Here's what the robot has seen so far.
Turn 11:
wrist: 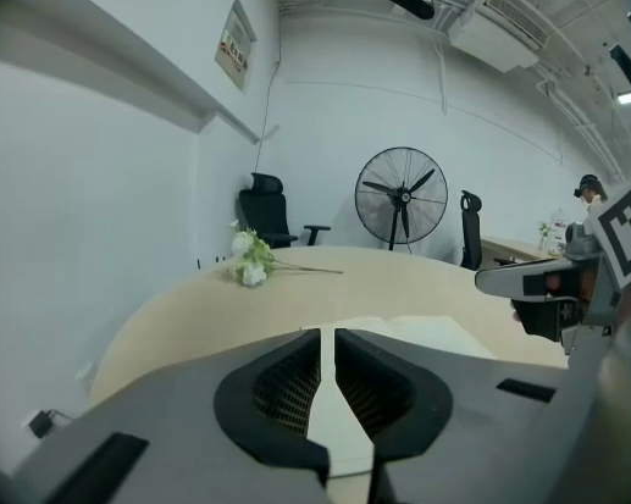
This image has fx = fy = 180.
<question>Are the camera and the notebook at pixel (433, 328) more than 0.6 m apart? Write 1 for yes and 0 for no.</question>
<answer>0</answer>
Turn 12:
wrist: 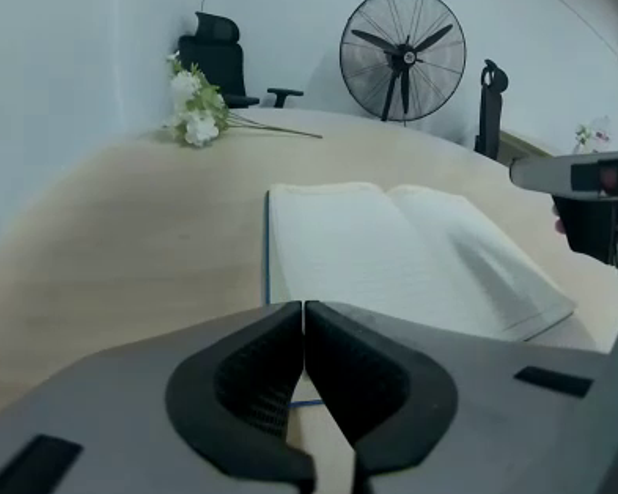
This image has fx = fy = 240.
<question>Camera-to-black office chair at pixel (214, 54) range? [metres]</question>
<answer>1.00 m</answer>
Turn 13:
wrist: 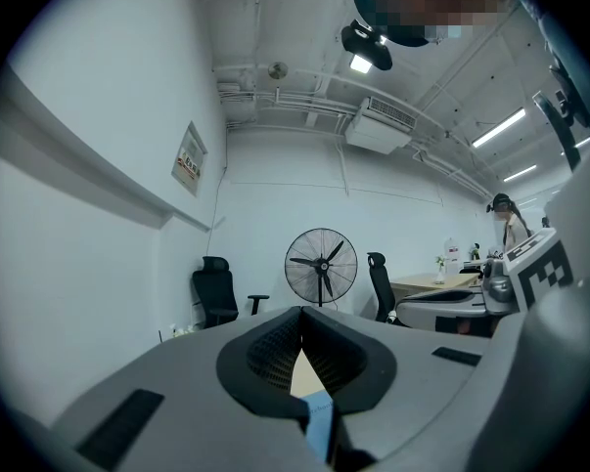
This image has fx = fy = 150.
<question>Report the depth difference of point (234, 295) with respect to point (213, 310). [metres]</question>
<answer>0.63 m</answer>
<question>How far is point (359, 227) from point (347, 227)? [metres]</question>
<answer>0.20 m</answer>
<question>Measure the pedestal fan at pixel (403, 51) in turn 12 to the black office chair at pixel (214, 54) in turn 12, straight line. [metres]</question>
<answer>1.11 m</answer>
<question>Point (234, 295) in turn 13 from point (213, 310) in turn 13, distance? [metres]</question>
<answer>0.65 m</answer>
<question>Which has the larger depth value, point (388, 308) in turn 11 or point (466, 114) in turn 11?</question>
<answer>Point (466, 114) in turn 11</answer>
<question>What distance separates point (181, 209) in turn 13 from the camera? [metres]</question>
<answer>0.99 m</answer>
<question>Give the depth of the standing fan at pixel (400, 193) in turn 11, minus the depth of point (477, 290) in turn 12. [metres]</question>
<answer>1.16 m</answer>
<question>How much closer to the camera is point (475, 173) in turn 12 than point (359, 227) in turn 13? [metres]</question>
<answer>1.60 m</answer>
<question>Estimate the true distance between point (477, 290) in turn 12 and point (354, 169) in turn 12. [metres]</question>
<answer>0.25 m</answer>
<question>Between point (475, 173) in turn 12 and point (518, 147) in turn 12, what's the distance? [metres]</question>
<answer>1.58 m</answer>
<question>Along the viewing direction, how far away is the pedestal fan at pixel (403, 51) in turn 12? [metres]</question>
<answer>1.00 m</answer>
